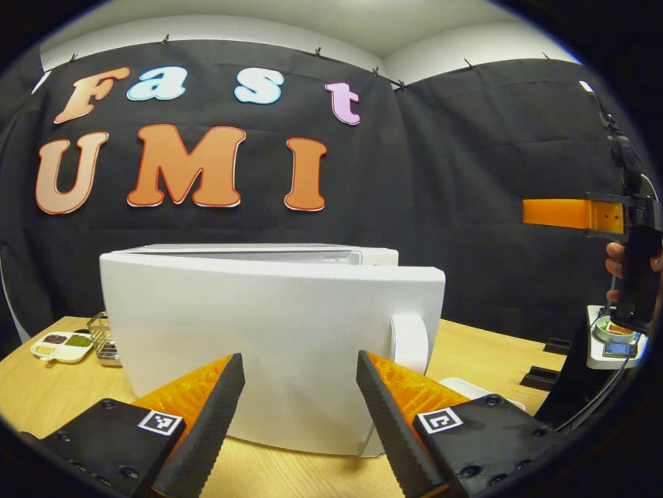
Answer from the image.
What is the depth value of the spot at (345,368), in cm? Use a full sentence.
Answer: The spot at (345,368) has a depth from the camera of 15.8 cm.
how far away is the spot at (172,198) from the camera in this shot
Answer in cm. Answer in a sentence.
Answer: The distance from the camera to the spot at (172,198) comes out to 62.1 cm.
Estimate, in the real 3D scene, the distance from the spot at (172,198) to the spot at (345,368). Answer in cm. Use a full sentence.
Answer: A straight line from the spot at (172,198) to the spot at (345,368) would be 72.9 cm long.
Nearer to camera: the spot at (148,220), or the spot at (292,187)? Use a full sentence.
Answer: For the spot at (148,220) versus the spot at (292,187), closer to the camera is the spot at (148,220).
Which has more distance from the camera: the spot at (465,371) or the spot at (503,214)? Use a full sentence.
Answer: In terms of distance to the camera, between the spot at (503,214) and the spot at (465,371) the larger belongs to the spot at (503,214).
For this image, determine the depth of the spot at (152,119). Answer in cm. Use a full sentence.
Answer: Seen from the camera, the spot at (152,119) lies at a depth of 55.8 cm.
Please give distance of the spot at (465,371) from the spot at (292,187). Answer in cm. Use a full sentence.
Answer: A string stretched from the spot at (465,371) to the spot at (292,187) would measure 77.2 cm.
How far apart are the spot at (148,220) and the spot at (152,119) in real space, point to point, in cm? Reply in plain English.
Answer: Straight-line distance, the spot at (148,220) to the spot at (152,119): 41.1 cm.
